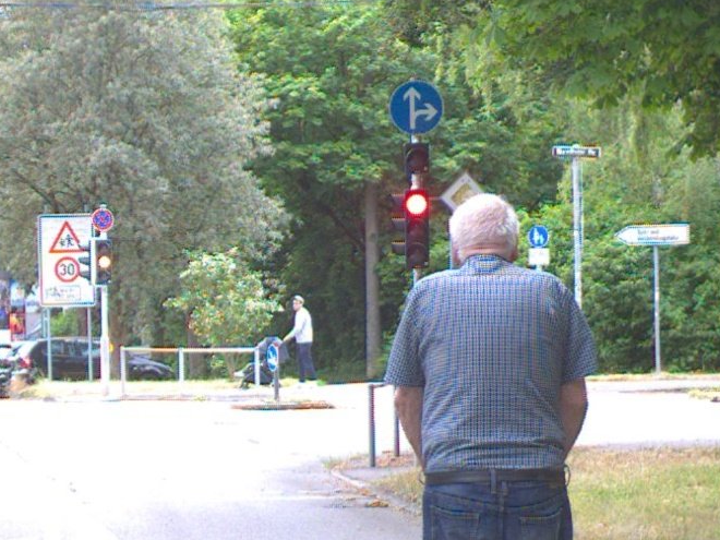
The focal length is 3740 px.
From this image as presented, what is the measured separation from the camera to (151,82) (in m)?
79.3

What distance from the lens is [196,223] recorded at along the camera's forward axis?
261 ft

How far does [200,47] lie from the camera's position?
79.8 m

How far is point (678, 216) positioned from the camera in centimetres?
7412

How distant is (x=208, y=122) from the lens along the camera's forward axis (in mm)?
80050

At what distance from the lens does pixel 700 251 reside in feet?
239

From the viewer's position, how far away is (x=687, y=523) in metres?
24.4

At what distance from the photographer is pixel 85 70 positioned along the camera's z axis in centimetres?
8018
